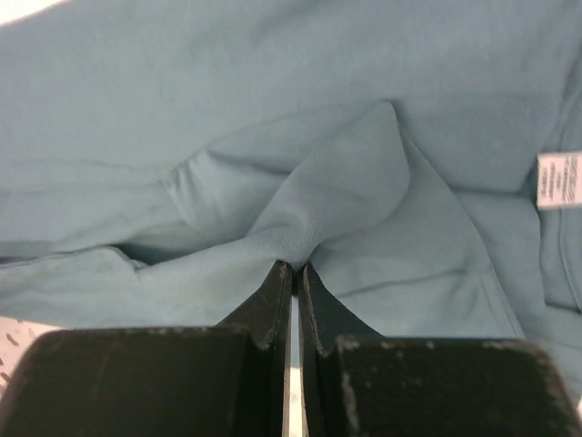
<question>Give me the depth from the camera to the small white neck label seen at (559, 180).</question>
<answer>17.4 centimeters.</answer>
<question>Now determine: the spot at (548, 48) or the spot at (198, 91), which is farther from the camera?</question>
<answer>The spot at (198, 91).</answer>
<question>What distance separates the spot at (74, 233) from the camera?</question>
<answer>30.3 centimeters.</answer>
